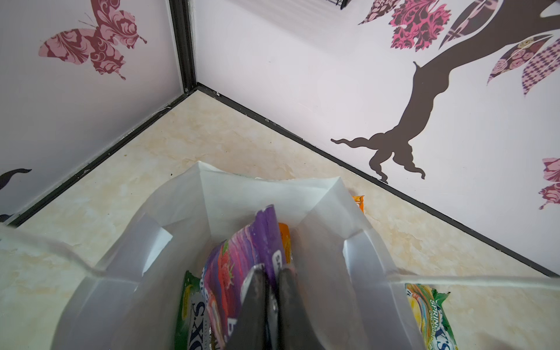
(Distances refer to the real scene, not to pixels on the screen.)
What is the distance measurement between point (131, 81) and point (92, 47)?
10.1 centimetres

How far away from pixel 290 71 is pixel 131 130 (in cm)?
43.4

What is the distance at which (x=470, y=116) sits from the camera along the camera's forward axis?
392 mm

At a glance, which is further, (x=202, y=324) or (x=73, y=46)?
(x=73, y=46)

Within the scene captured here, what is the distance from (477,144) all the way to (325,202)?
1.494ft

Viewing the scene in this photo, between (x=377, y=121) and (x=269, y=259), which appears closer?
(x=269, y=259)

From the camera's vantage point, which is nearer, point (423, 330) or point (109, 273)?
point (109, 273)

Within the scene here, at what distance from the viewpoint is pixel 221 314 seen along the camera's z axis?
0.119 metres

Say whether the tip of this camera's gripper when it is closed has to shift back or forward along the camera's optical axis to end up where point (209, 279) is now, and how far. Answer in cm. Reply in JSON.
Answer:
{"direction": "forward", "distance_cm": 4.1}

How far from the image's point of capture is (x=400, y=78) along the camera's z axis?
0.398 metres

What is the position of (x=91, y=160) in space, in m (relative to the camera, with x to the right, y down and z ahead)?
(-0.413, -0.011, 0.448)

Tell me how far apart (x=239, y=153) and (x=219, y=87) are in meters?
0.235

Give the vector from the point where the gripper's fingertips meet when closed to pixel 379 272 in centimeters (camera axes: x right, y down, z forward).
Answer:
(7.8, 2.1, 4.6)

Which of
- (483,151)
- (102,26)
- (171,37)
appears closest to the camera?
(102,26)

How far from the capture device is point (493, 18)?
0.299 meters

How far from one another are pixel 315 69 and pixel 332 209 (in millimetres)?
370

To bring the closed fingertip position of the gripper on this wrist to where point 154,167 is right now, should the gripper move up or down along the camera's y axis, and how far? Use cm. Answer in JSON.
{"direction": "up", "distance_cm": 4.8}

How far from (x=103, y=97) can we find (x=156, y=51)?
0.162 m

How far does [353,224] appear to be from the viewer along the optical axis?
16.1cm

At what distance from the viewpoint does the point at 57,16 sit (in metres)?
0.302

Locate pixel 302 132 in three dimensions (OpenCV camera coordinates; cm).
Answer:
(8.8, -9.2, 57.6)

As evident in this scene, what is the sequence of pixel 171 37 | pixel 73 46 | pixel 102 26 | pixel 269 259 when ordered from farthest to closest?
pixel 171 37
pixel 102 26
pixel 73 46
pixel 269 259

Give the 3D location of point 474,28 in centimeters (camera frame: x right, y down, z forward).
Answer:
(32.5, -20.6, 31.3)

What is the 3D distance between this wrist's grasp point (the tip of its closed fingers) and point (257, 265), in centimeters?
0.8

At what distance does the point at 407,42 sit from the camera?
357 mm

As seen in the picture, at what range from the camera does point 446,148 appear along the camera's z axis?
0.447 metres

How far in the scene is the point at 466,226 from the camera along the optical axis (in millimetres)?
542
